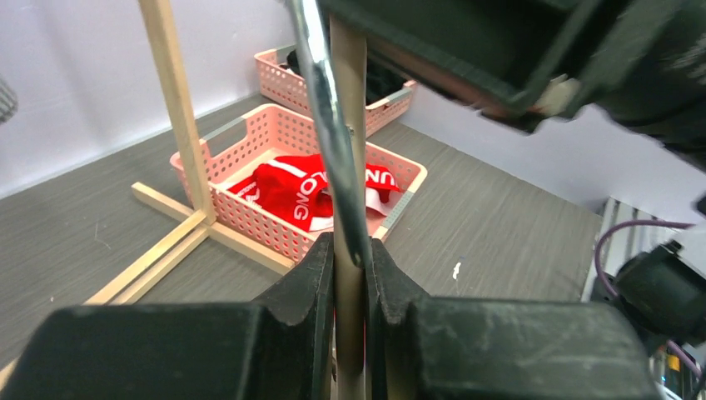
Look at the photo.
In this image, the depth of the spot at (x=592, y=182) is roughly 66.5 cm.
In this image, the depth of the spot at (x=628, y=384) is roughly 3.0 cm.
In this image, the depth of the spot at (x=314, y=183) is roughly 47.7 cm.
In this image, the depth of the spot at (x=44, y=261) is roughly 43.5 cm.
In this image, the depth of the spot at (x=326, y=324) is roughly 9.6 cm.
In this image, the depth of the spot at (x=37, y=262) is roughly 43.1 cm.
